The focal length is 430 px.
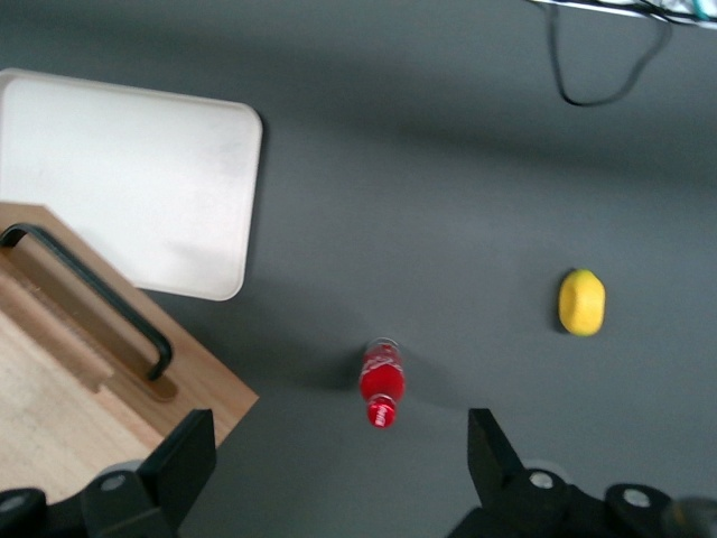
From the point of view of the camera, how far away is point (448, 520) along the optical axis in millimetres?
638

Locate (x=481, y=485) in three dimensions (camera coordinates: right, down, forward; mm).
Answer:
(33, 61, 121)

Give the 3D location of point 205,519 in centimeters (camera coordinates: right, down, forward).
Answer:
(-24.4, 38.6, 65.9)

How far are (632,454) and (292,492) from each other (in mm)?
497

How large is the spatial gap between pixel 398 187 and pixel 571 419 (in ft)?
1.34

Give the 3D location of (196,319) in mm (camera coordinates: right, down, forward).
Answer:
(-241, 73, 620)

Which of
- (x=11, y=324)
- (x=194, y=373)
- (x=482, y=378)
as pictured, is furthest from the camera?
(x=482, y=378)

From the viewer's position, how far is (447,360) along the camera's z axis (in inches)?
23.95

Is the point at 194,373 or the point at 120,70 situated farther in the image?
the point at 120,70

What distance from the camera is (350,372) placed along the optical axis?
24.32 inches

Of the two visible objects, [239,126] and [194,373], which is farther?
[239,126]

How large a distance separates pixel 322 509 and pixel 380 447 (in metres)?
0.13

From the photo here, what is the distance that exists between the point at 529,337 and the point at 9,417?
56.9 centimetres

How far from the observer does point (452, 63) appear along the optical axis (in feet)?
1.84

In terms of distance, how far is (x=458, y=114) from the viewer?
0.57 m

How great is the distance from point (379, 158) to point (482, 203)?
15.1 centimetres

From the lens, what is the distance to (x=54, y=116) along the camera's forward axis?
0.59 metres

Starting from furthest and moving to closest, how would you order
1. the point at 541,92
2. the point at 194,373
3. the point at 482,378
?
the point at 482,378 → the point at 541,92 → the point at 194,373

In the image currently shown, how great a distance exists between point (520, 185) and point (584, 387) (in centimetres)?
29.7

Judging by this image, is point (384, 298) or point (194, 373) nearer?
point (194, 373)

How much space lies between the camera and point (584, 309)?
543mm

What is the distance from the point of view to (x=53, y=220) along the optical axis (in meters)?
0.43

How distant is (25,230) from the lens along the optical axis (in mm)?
345
